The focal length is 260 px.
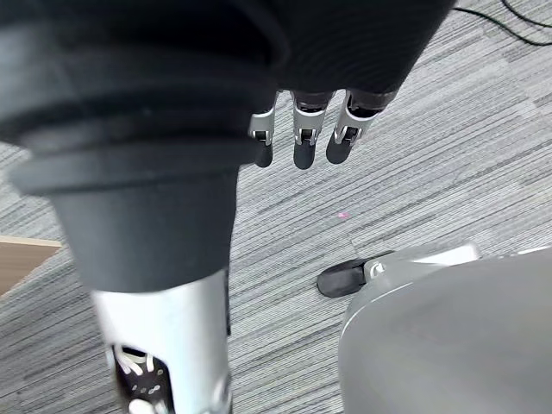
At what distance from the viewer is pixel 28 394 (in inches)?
28.26

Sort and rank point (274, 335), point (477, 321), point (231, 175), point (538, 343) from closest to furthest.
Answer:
point (231, 175), point (538, 343), point (477, 321), point (274, 335)

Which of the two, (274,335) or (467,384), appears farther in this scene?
(274,335)

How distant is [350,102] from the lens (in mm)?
123

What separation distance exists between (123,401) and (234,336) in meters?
0.61

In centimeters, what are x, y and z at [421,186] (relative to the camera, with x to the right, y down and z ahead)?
(35.0, -7.3, 59.1)

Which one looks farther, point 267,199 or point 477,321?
point 267,199

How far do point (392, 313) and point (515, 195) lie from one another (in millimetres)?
617

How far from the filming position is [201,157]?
4.3 cm

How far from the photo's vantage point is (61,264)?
2.486ft

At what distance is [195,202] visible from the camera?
45 millimetres

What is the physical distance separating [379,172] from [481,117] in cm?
25.8

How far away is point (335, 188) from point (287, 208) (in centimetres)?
12.6

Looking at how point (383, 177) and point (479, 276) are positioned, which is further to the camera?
point (383, 177)

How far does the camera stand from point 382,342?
0.15 m

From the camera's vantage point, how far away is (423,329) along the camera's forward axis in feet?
0.46

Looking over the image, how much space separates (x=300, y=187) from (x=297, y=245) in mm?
144

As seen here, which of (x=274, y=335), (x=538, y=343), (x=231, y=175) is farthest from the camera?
(x=274, y=335)

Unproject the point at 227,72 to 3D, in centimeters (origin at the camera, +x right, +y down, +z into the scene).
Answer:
(-0.6, -2.3, 4.1)

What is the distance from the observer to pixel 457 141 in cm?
59.0

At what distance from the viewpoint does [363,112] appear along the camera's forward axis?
0.12m

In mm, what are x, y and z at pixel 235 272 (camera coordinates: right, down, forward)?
(-80, 136, 649)

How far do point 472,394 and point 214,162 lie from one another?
147mm
